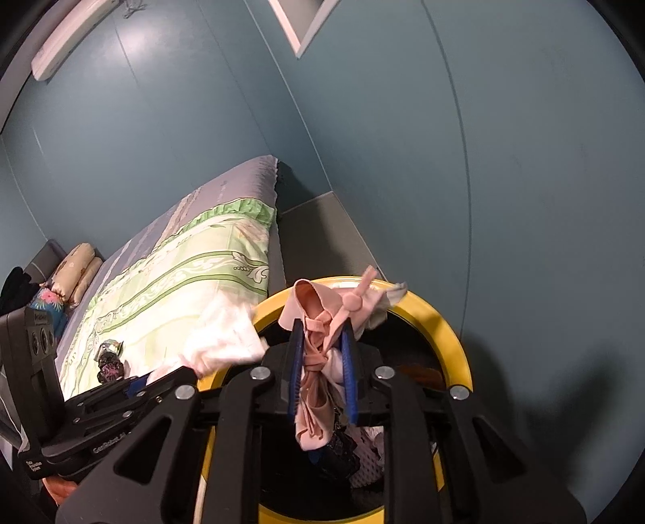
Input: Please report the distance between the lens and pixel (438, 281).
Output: From the lens, pixel (438, 281) is about 385 millimetres away.
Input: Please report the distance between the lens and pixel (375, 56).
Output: From the lens, pixel (375, 56) is about 213 millimetres away.
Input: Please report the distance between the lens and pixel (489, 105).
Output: From the lens, pixel (489, 105) is about 114 millimetres away.
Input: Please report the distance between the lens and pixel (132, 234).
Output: From the lens, pixel (132, 234) is about 1588 millimetres away.
